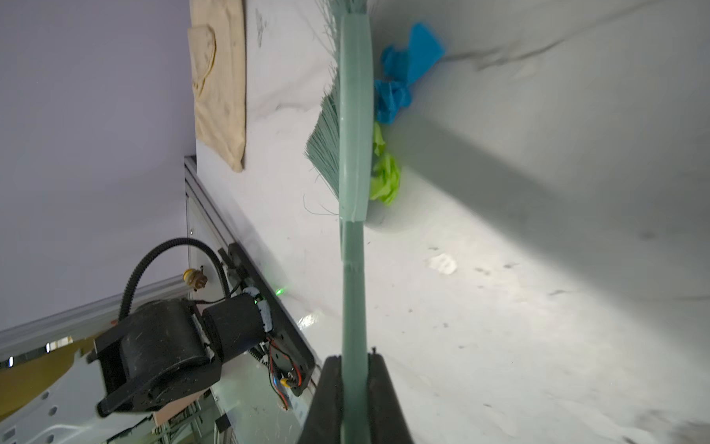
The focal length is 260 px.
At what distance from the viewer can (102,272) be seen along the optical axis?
0.498 m

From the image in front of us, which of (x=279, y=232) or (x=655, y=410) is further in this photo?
(x=279, y=232)

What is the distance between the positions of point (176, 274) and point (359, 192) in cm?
67.2

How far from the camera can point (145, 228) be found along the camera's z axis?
1.668 feet

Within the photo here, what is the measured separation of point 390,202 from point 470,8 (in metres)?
0.097

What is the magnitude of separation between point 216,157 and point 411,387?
1.134 feet

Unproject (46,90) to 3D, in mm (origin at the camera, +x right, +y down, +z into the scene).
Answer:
(-395, -157, 332)

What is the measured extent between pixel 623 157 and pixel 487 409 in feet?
0.441

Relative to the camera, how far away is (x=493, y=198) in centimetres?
12.6

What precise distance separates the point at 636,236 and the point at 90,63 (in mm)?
553

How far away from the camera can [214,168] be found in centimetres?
37.6

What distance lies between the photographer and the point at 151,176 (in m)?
0.467

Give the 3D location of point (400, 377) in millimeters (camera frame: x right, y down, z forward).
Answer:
(33, 105, 195)

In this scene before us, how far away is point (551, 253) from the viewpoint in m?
0.115

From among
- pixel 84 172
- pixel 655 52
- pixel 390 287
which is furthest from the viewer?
pixel 84 172

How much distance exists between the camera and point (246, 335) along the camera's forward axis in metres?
0.292

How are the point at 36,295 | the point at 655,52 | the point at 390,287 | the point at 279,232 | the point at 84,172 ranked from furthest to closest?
1. the point at 36,295
2. the point at 84,172
3. the point at 279,232
4. the point at 390,287
5. the point at 655,52

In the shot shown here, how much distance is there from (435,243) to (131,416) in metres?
0.292

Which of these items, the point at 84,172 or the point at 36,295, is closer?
the point at 84,172

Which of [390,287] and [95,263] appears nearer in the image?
[390,287]

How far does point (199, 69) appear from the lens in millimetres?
320

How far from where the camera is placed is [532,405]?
13.3cm

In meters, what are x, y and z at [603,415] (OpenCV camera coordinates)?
(0.104, 0.076, 0.114)
